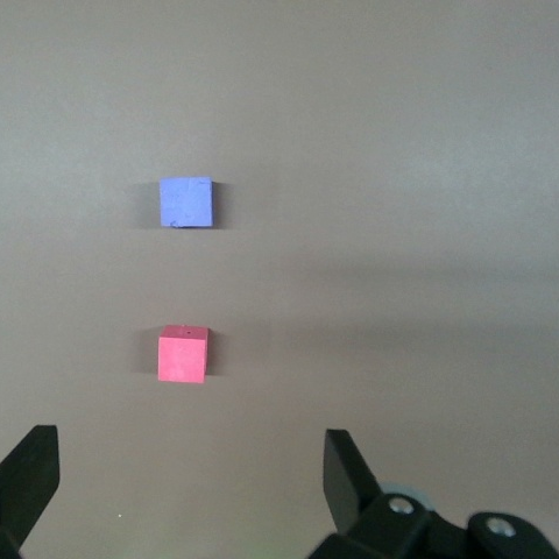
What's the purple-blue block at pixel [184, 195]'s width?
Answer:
6.1 centimeters
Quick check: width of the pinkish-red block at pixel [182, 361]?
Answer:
6.3 centimeters
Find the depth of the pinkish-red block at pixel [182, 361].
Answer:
58.0 centimeters
